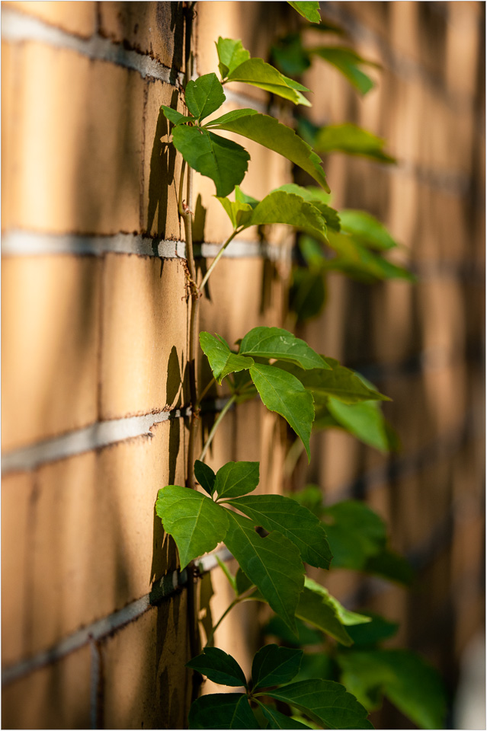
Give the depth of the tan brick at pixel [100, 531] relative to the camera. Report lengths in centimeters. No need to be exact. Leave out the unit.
36
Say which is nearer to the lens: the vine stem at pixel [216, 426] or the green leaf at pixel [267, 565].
green leaf
